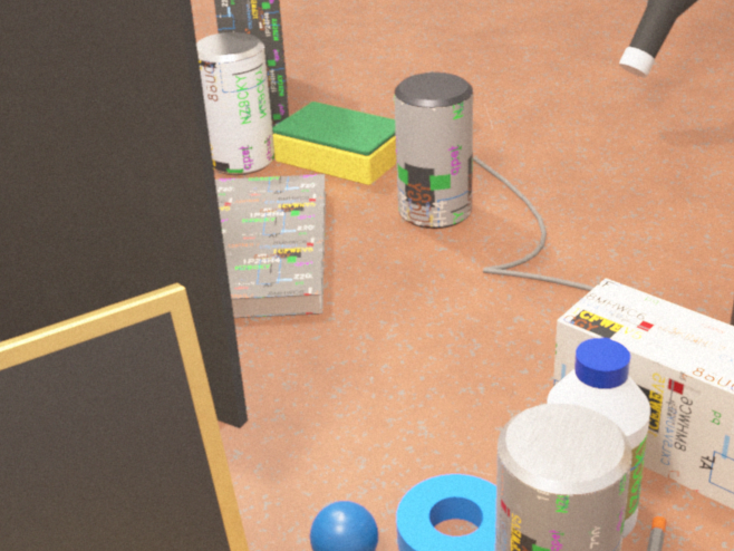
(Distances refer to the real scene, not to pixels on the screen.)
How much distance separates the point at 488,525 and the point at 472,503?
22mm

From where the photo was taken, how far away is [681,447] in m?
0.668

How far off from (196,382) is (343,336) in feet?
1.060

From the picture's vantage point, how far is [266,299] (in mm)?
849

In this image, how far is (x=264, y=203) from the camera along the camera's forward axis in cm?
96.7

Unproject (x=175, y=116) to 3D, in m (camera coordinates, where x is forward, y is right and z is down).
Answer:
(0.529, -0.092, -0.077)

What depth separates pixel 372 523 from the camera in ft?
2.053

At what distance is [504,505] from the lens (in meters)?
0.549

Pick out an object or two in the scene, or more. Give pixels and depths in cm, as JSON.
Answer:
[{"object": "can", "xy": [434, 150], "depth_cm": 90.7}, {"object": "sponge", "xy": [337, 142], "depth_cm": 102.3}]

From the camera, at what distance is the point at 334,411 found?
75.7 cm

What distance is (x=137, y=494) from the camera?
1.676 feet

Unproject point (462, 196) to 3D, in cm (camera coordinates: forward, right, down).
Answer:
(94.2, 8.2, -6.8)

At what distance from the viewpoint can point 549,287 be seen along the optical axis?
0.871m

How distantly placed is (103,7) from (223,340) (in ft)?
0.611

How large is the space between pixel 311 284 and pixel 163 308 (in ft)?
1.194
